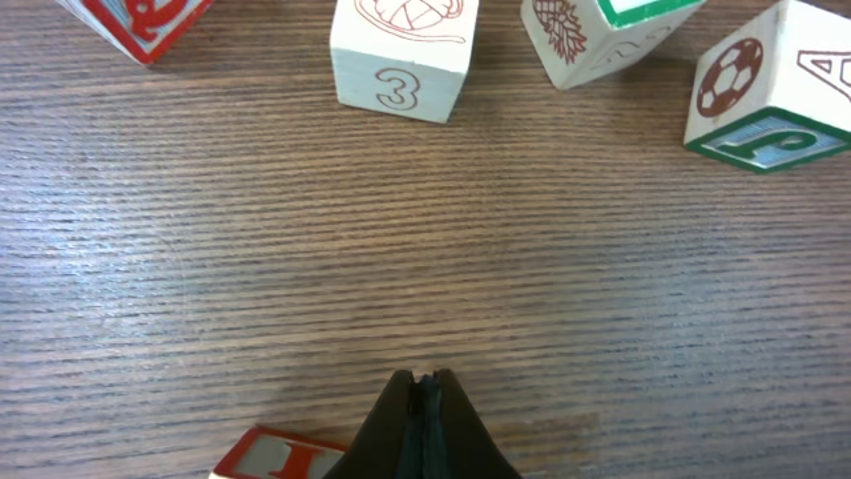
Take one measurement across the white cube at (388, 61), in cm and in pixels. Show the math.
True size: about 3.0 cm
Edge pixels: (333, 61), (470, 61)
Size in the image = 470 - 333 = 137 px
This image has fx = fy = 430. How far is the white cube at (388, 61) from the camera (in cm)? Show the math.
Depth = focal length * true size / size in the image = 430 * 3.0 / 137 = 9.4 cm
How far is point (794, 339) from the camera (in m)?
0.127
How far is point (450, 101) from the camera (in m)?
0.107
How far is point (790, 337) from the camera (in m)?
0.127
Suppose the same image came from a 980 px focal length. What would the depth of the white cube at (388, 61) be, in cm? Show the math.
Depth = focal length * true size / size in the image = 980 * 3.0 / 137 = 21.5 cm
